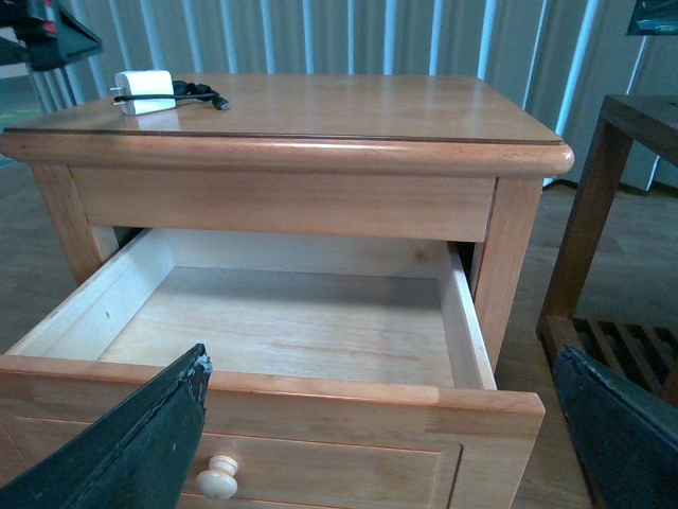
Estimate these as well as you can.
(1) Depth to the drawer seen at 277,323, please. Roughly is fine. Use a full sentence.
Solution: The camera sees the drawer seen at 277,323 at a depth of 45 centimetres.
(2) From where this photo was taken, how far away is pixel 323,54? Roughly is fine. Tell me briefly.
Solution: The camera is separated from pixel 323,54 by 153 centimetres.
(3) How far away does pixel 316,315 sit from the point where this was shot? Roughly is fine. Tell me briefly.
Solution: Pixel 316,315 sits 46 centimetres from the camera.
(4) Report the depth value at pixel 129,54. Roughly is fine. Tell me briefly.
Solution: Pixel 129,54 has a depth from the camera of 160 centimetres.
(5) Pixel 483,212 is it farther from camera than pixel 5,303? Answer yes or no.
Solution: no
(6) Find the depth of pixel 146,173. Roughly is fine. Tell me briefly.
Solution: By my estimate, pixel 146,173 is 36 centimetres from the camera.
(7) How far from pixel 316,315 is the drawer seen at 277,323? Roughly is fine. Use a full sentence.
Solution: Measured in 3D, the distance from the drawer seen at 277,323 to pixel 316,315 is 4 centimetres.
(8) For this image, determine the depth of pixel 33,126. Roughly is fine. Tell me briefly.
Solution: Pixel 33,126 appears at a camera distance of 36 centimetres.
